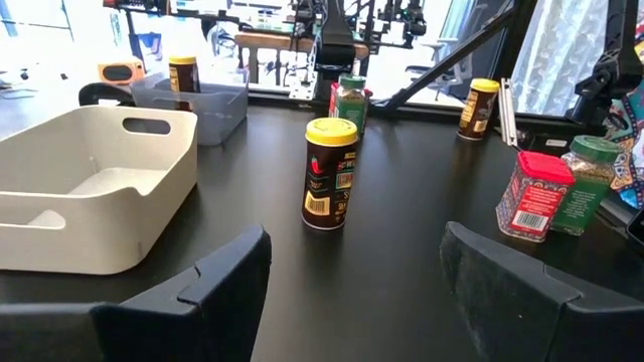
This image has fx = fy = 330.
To push the red-topped spice box located at [541, 180] off the nearer of the photo's left and right edges, which side of it do I poke, right or left?
=> Left
Mirror this picture across its vertical midline: is the red-topped spice box located at [541, 180] now right or left of centre?
=> Left
